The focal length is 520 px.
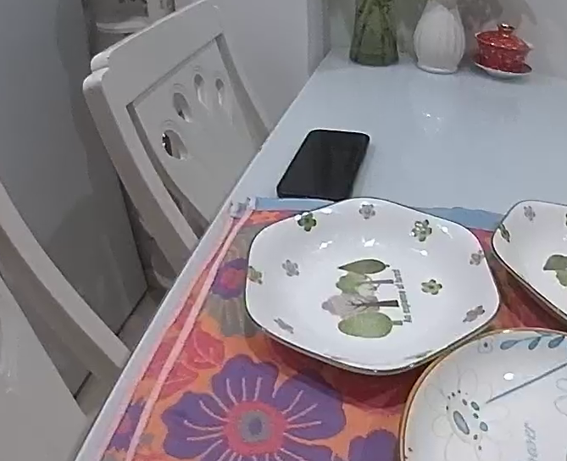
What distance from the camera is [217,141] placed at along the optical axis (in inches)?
28.20

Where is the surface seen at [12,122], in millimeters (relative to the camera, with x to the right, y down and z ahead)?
(-540, -238, 937)

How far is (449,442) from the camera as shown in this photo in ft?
0.923

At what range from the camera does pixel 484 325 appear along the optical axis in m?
0.321

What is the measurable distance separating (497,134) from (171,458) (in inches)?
23.98

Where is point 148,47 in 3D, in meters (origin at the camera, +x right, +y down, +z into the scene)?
(-0.156, -0.220, 0.573)

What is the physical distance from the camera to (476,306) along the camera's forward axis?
353 mm

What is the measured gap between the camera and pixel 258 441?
0.976ft

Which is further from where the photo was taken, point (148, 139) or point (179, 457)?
point (148, 139)

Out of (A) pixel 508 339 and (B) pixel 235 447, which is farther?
(A) pixel 508 339

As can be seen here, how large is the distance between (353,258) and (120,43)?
0.340 metres

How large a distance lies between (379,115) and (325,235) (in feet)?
1.139

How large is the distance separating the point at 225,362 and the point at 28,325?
0.618 ft

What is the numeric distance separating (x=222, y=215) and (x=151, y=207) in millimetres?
86

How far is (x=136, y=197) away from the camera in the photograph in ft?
1.814

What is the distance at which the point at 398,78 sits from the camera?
2.875ft

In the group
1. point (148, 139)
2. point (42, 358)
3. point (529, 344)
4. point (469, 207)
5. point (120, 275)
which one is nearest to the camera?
point (529, 344)

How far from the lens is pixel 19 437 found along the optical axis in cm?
35.6

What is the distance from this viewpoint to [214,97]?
2.393 ft

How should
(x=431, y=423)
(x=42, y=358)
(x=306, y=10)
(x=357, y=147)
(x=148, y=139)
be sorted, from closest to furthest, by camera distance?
1. (x=431, y=423)
2. (x=42, y=358)
3. (x=148, y=139)
4. (x=357, y=147)
5. (x=306, y=10)

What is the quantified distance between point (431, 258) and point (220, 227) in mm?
206

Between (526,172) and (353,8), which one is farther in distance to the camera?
(353,8)

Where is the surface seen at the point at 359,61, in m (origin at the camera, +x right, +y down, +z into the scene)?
(0.139, -0.323, 0.943)
